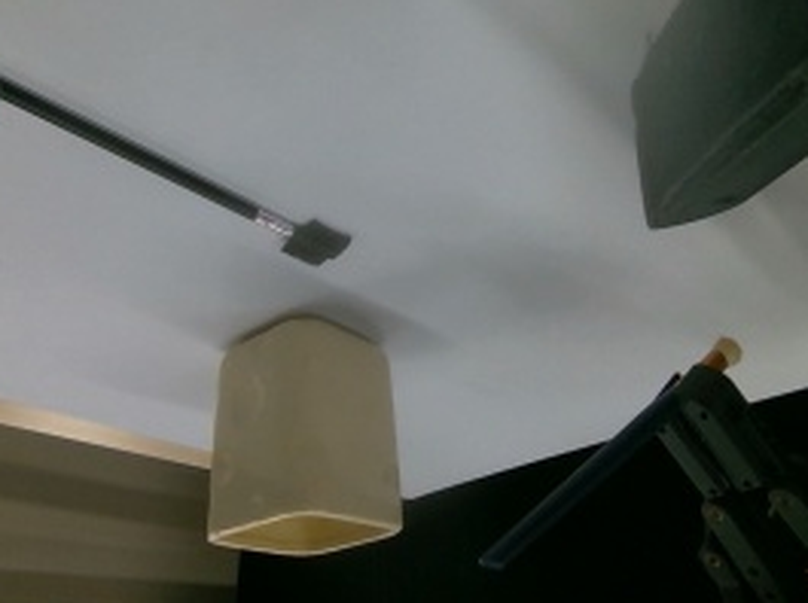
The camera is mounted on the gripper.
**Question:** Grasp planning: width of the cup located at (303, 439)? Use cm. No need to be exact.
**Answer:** Approximately 10 centimeters

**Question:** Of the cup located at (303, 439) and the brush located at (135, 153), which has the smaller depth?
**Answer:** The brush

